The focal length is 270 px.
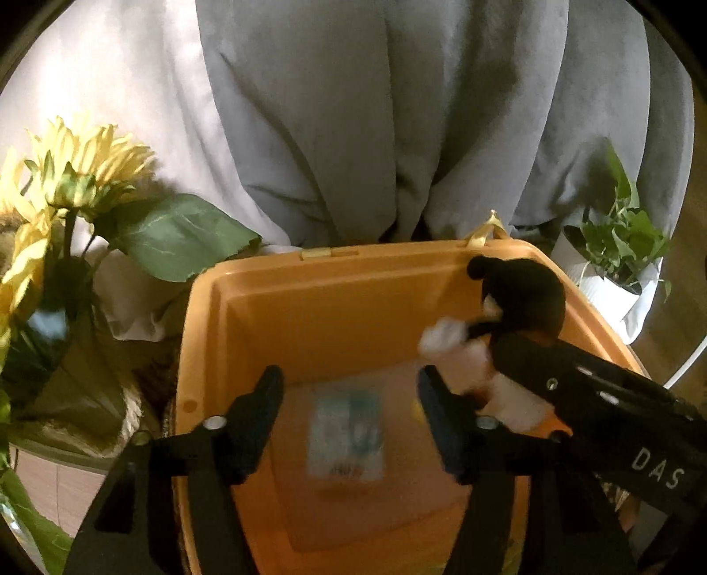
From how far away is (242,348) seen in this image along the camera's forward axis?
16.4cm

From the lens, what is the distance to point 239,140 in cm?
22.5

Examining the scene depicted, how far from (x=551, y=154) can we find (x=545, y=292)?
262 mm

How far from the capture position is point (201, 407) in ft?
0.305

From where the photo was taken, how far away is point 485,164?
0.681 feet

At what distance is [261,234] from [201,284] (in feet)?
0.521

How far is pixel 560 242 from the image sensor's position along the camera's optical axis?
255 millimetres

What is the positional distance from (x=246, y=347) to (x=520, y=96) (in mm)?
296

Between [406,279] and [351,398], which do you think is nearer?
[406,279]

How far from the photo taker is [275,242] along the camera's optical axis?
0.311 meters

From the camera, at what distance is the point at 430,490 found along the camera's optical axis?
182mm

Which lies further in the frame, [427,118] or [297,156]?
[297,156]

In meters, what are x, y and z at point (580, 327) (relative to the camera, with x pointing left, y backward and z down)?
(-0.194, -0.167, 0.023)

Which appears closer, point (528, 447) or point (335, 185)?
point (528, 447)

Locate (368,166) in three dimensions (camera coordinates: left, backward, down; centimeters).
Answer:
(-1.5, -21.1, -11.3)

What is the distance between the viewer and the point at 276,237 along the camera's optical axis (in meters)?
0.311

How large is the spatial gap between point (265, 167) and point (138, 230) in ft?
0.535

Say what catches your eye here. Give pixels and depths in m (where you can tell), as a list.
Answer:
- plush (521, 296): 0.141 m
- white pot (618, 265)
- orange plastic bin (309, 283): 0.173 m
- blue tissue pack (346, 435): 0.212 m
